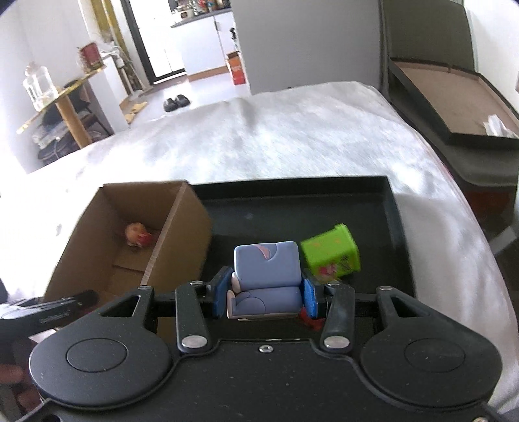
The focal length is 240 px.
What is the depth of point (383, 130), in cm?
39.7
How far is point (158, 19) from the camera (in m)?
2.072
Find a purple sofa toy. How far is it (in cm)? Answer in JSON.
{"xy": [265, 280], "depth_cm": 11.8}
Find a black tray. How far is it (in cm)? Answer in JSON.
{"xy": [251, 211], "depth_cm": 32.2}
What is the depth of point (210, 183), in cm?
32.5
